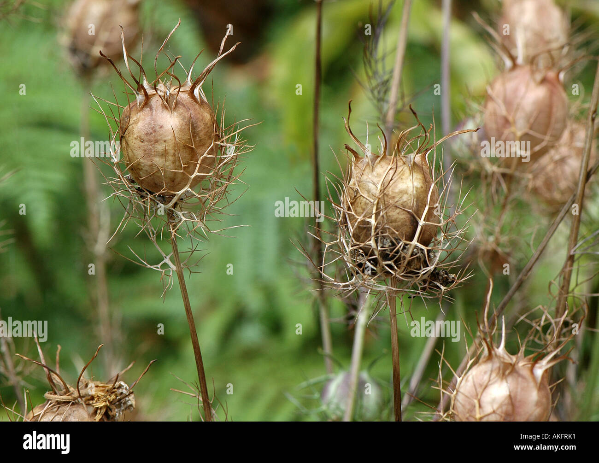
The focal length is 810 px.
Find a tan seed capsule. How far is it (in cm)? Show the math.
Location: (169, 138)
Opposite edges: (167, 195), (170, 83)
Apparent size = √((170 - 167)² + (195 - 83)²) = 112 px
Actual size ≈ 2.4 cm
Distance = focal length · actual size / apparent size = 810 · 2.4 / 112 = 17.4 cm
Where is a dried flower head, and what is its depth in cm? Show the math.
Location: (171, 153)
Opposite edges: (171, 284), (177, 24)
Apparent size = √((177 - 171)² + (284 - 24)²) = 260 px
Actual size ≈ 5.8 cm
Distance = focal length · actual size / apparent size = 810 · 5.8 / 260 = 18.1 cm
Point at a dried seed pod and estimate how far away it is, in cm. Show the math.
Location: (84, 396)
Opposite edges: (26, 414), (134, 395)
Apparent size = √((134 - 26)² + (414 - 395)²) = 110 px
Actual size ≈ 2.5 cm
Distance = focal length · actual size / apparent size = 810 · 2.5 / 110 = 18.4 cm
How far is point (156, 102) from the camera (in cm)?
17.6
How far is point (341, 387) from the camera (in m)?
0.244
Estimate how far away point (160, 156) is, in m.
0.176
